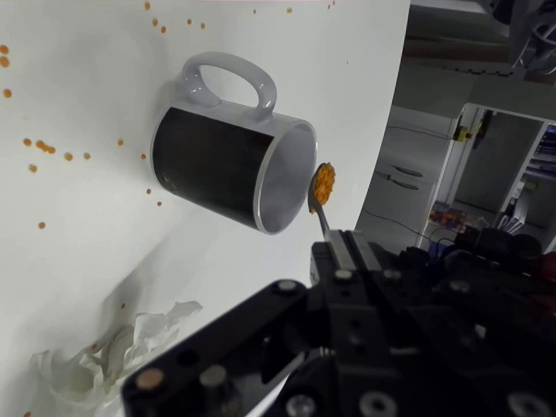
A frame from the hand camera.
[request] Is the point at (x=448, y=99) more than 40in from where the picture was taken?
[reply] yes
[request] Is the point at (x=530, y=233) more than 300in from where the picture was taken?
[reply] no
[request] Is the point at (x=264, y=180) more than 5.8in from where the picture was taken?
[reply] yes
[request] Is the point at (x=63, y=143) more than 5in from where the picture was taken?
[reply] yes
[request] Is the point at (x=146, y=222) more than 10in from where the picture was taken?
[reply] yes
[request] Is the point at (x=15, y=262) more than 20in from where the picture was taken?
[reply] no
